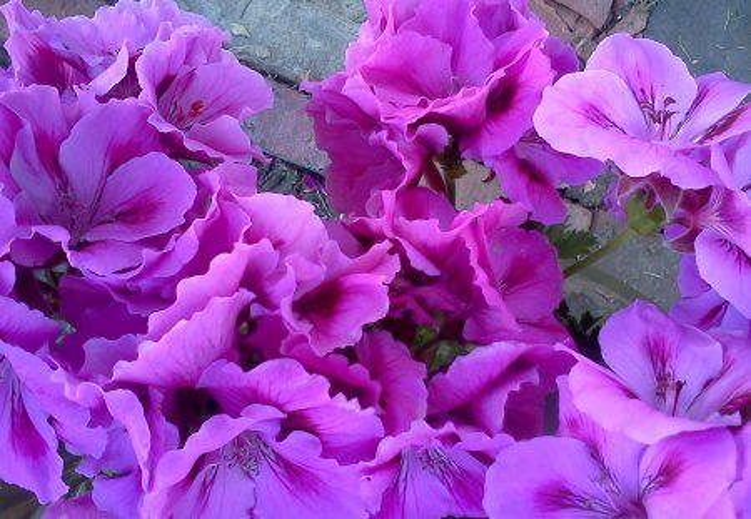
Operator: Please estimate the real-world length of the geranium bloom located at (x=469, y=267), taking its longest visible dimension.
A) 10 centimetres
B) 6 centimetres
C) 28 centimetres
D) 17 centimetres
Robot: B) 6 centimetres
Operator: From this vantage point, how far off is the magenta flower located at (x=297, y=406)?
A) 21 centimetres
B) 41 centimetres
C) 80 centimetres
Robot: B) 41 centimetres
Operator: So how far away from us is the green leaf located at (x=571, y=241) in this picture?
A) 100 centimetres
B) 57 centimetres
C) 175 centimetres
Robot: B) 57 centimetres
